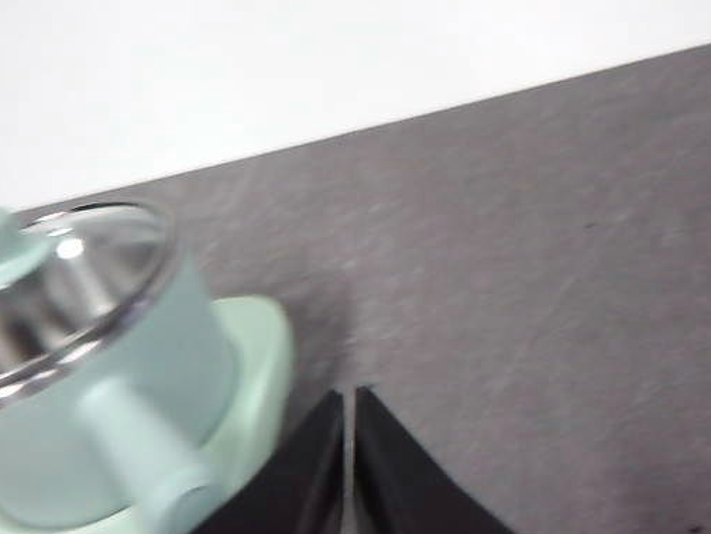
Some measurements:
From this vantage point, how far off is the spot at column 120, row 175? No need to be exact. about 0.85m
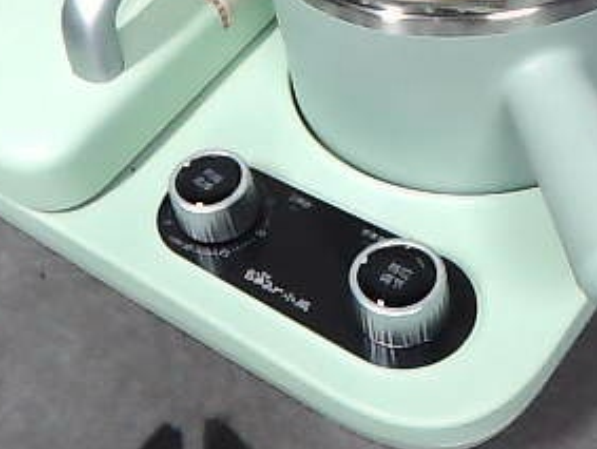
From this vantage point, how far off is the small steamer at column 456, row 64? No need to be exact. about 0.32m
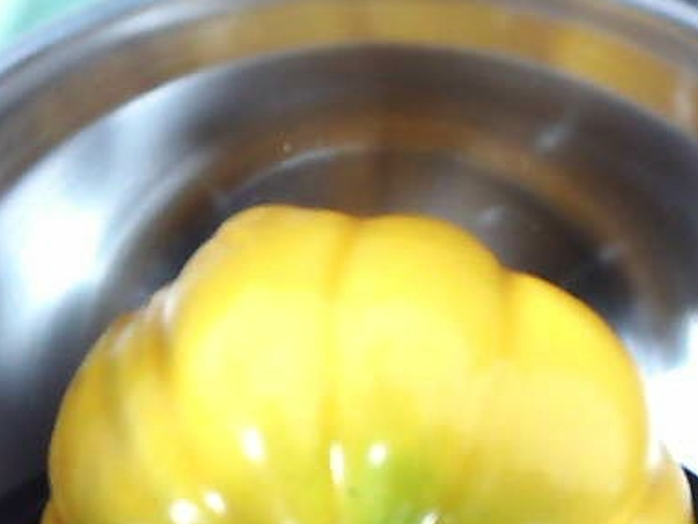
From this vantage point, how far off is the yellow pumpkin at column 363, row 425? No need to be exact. about 0.07m
